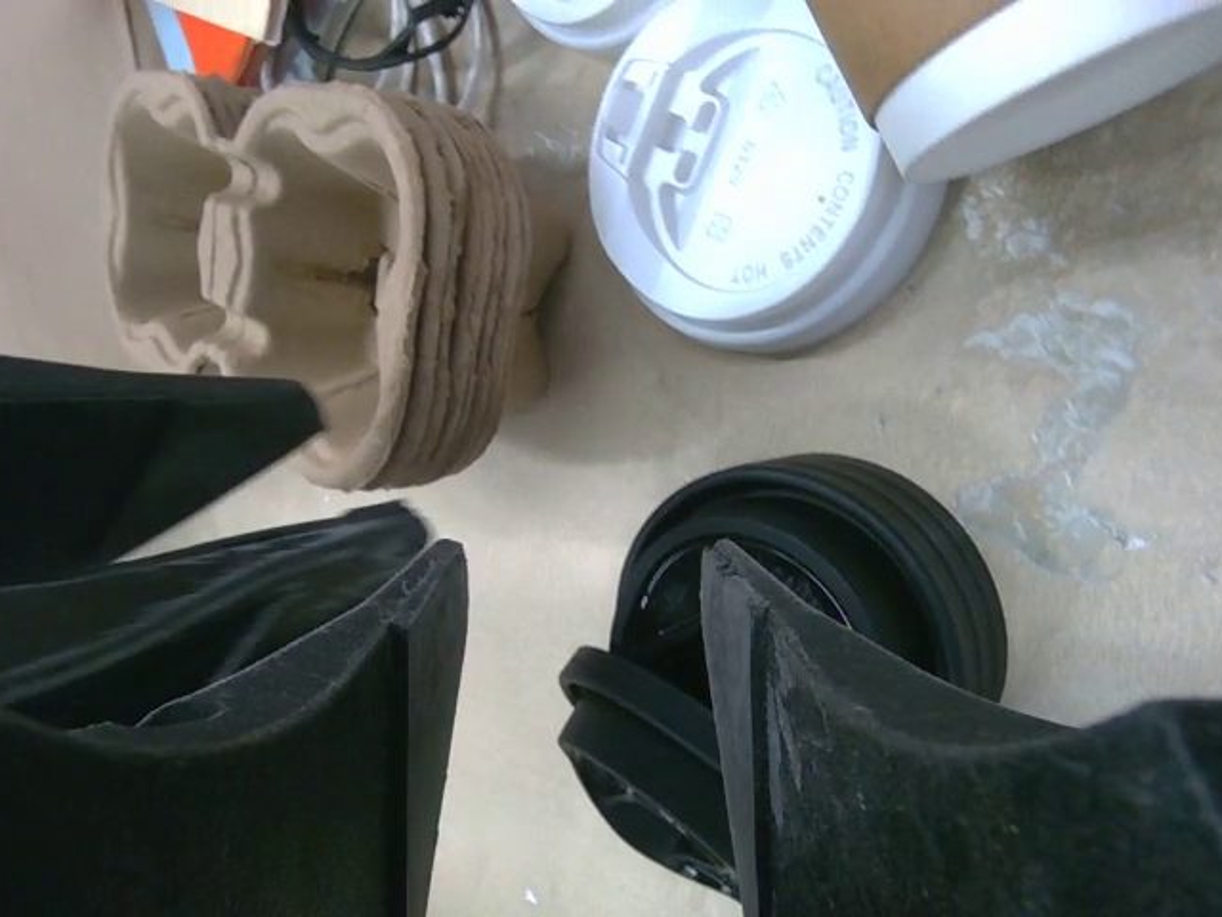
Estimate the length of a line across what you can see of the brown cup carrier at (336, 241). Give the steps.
Physical span ~ 10.3 cm
Opposite edges: (321, 485), (346, 84)
Apparent span = sqrt((346 - 321)**2 + (485 - 84)**2) = 402 px
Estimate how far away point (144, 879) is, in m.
0.05
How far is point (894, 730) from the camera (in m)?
0.07
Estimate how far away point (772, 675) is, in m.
0.09
